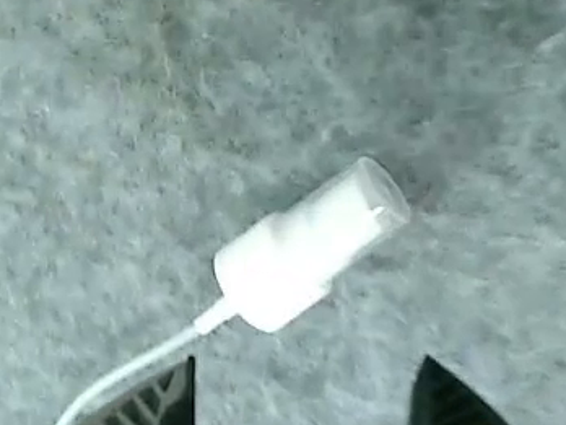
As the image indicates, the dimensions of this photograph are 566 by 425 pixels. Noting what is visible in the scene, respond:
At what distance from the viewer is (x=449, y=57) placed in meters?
0.154

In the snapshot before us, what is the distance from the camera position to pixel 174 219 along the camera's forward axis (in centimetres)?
18.2

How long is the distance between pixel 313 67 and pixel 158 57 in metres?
0.036

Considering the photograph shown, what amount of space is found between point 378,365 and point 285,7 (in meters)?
0.087

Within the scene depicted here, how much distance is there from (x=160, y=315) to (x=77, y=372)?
35 millimetres

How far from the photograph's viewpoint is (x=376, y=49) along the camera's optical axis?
157mm

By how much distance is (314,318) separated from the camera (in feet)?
0.594

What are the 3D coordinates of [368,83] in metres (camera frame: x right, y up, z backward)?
(0.018, 0.027, -0.159)

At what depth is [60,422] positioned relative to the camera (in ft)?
0.699

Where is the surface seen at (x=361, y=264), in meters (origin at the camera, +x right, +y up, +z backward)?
(0.019, -0.012, -0.173)

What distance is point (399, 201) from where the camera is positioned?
164 mm

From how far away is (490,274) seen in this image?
16.6 centimetres

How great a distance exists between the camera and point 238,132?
170 millimetres

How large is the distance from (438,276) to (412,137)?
1.30 inches

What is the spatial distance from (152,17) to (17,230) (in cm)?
6.9

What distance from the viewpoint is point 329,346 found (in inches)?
7.19

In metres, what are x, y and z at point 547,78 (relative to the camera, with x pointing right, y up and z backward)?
(0.053, 0.027, -0.151)
